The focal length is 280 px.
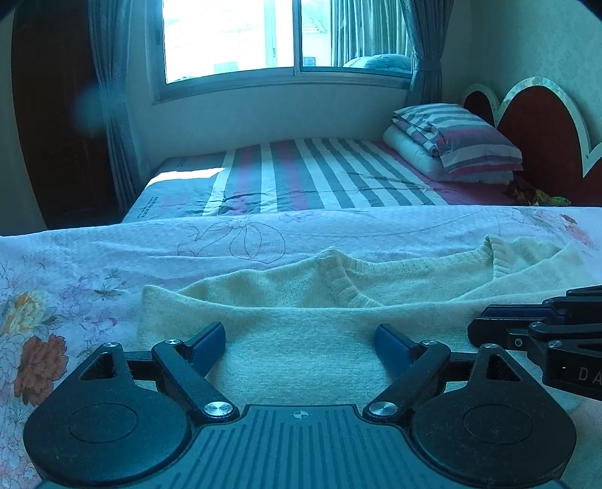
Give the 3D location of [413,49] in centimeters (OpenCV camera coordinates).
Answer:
(69.8, -132.2, 128.9)

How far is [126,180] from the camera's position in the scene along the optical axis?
1.366 m

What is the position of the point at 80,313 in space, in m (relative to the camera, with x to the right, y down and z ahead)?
(-0.170, 0.041, 0.165)

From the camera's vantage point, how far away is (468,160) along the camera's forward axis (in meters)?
1.004

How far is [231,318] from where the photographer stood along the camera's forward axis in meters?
0.156

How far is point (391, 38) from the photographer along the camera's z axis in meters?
2.217

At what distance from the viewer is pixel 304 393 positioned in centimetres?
12.5

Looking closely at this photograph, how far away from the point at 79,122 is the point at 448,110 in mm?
2185

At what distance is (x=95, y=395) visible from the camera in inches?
2.15

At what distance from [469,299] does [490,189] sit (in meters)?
1.248

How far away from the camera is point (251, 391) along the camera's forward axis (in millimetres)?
127

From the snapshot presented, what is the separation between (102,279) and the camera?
19.6 cm

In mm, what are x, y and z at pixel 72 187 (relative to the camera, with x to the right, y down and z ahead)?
(-1596, -510, 1425)

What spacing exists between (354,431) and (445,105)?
167.4 cm

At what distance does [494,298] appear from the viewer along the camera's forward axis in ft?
0.518

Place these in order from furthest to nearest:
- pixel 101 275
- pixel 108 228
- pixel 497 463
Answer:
pixel 108 228
pixel 101 275
pixel 497 463

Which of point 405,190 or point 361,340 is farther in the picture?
point 405,190

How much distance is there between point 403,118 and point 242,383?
158.8 centimetres

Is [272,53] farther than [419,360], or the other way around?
[272,53]

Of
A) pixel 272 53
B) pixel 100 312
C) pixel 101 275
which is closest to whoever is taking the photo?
pixel 100 312

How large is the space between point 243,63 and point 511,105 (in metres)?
1.601

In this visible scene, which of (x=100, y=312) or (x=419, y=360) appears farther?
(x=100, y=312)

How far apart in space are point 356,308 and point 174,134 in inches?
66.67
